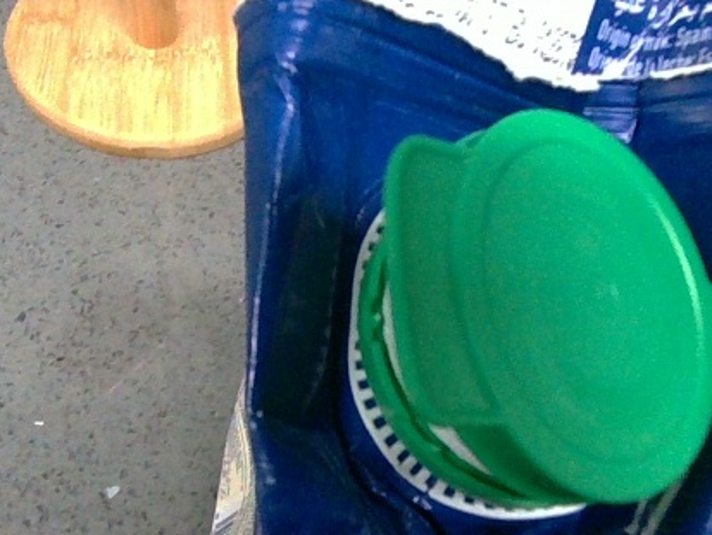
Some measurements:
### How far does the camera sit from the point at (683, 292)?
about 6.0 cm

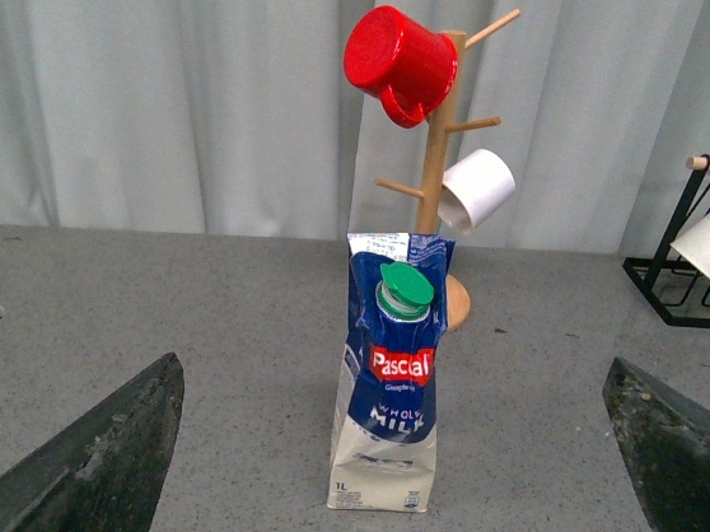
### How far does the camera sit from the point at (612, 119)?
about 62.8 cm

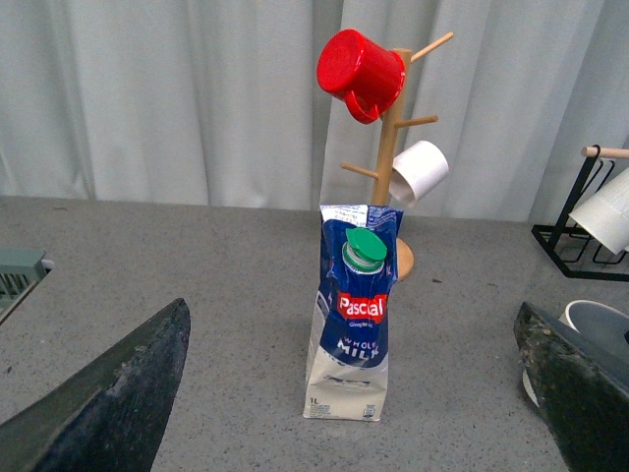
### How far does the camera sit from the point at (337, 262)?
about 28.0 cm

